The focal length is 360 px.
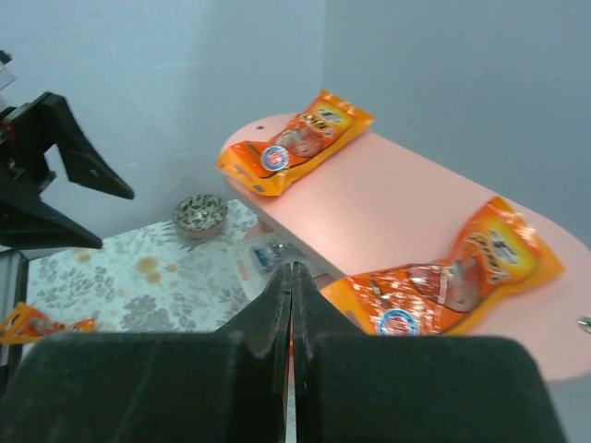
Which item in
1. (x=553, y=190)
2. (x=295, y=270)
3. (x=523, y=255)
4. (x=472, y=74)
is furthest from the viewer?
(x=472, y=74)

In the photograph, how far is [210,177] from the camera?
872mm

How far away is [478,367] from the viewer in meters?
0.03

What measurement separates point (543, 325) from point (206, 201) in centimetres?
70.8

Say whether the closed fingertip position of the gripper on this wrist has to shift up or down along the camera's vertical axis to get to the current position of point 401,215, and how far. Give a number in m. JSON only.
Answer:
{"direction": "up", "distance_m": 0.028}

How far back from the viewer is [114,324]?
0.65 m

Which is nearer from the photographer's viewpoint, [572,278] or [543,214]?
[572,278]

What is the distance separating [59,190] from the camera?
2.401 feet

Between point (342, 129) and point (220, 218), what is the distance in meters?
0.49

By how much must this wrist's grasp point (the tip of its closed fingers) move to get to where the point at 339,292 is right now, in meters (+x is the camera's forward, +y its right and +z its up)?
(0.088, 0.030, -0.024)

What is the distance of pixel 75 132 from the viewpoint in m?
0.37

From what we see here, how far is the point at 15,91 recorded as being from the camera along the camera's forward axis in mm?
597

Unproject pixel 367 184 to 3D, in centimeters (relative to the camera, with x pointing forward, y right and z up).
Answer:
(35.7, 7.0, 4.1)

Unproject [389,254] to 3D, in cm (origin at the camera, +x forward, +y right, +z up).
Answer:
(29.5, 7.6, -2.3)

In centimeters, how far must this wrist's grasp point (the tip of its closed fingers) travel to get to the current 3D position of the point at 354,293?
9.8

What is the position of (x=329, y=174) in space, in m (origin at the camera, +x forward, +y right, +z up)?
(0.369, 0.034, 0.051)

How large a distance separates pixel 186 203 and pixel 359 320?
2.176 feet

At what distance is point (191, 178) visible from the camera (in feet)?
2.79

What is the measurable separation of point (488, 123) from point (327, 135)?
0.26m

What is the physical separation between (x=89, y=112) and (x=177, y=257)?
32.4 centimetres

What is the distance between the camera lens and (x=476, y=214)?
282 millimetres

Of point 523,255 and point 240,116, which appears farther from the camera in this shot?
point 240,116

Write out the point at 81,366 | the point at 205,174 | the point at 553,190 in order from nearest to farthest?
the point at 81,366 < the point at 553,190 < the point at 205,174

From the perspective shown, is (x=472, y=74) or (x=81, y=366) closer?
(x=81, y=366)

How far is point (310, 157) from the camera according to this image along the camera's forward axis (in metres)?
0.37

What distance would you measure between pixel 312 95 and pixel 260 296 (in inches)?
31.92

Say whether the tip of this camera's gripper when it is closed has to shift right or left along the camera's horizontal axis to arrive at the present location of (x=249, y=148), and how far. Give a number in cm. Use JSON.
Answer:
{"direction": "left", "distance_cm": 4.4}
